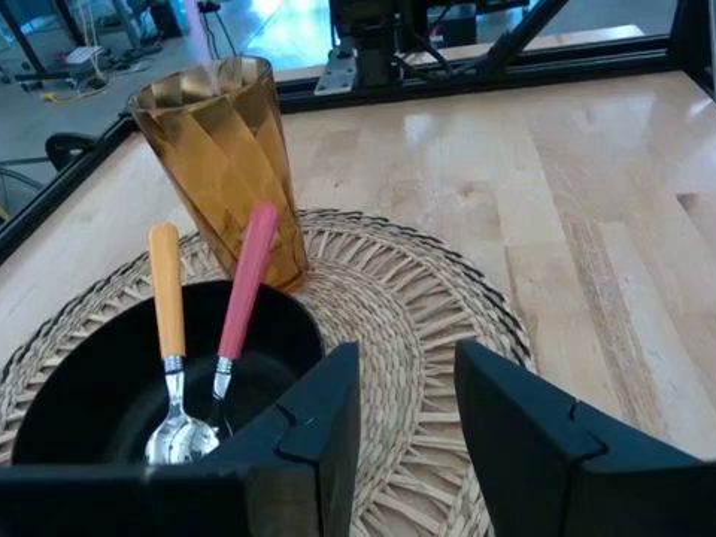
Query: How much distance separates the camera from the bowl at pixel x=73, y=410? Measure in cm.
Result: approx. 26.9 centimetres
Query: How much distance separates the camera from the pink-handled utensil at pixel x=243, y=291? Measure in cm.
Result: approx. 28.4 centimetres
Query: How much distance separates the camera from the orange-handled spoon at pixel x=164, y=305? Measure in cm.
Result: approx. 28.7 centimetres
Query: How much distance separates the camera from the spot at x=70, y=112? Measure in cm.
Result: approx. 344.1 centimetres
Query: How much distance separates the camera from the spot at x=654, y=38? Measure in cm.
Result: approx. 59.5 centimetres
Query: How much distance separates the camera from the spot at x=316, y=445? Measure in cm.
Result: approx. 6.3 centimetres
